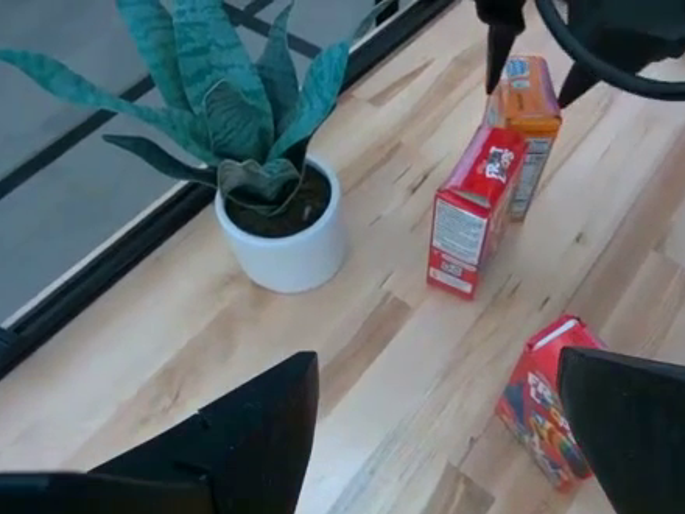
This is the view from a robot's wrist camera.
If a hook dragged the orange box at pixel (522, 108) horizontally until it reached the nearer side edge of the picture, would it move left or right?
Right.
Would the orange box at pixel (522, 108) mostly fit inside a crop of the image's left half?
No.
